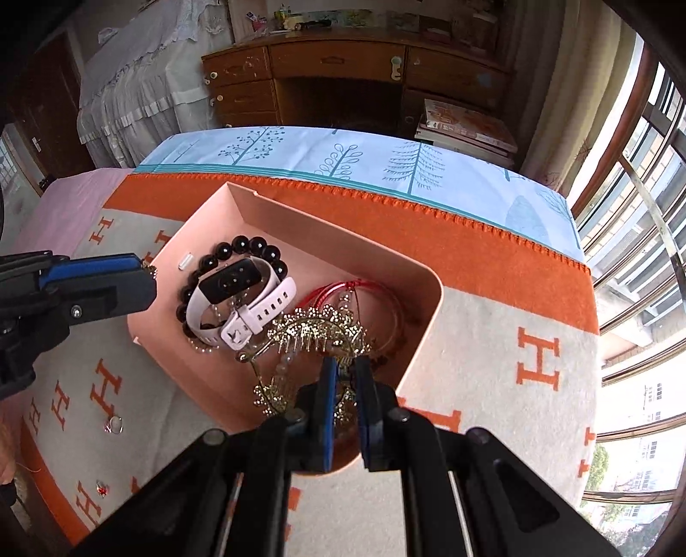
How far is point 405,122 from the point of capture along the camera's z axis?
29.64 inches

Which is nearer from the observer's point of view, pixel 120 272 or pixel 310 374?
pixel 120 272

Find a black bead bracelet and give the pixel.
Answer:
(250, 245)

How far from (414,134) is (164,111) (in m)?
1.15

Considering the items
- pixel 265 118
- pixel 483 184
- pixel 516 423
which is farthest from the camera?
pixel 265 118

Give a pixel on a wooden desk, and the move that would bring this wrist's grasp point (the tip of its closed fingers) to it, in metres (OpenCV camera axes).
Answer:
(343, 73), offset (-0.005, -0.785, 0.517)

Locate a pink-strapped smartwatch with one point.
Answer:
(240, 296)

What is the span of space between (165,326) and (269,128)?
0.967ft

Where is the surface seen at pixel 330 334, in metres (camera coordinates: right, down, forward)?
(-0.008, 0.022, 0.146)

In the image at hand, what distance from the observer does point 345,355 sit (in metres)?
0.14

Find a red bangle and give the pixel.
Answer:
(364, 287)

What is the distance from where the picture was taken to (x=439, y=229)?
20.7 cm

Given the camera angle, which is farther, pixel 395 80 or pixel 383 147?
pixel 395 80

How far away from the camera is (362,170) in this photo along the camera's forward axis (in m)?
0.25

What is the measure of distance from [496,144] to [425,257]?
0.53 metres

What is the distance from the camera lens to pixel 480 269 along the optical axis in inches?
7.44

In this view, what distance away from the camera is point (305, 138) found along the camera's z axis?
285mm

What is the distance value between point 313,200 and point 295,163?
0.07 metres

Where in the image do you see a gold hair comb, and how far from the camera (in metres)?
[317, 330], 0.148 metres

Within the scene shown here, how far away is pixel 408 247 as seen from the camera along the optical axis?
0.655ft

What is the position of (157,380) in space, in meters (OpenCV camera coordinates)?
(-0.143, 0.065, 0.156)

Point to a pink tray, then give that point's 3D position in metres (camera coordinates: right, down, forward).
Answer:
(323, 226), at (-0.013, -0.042, 0.157)

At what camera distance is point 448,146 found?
53.3 cm
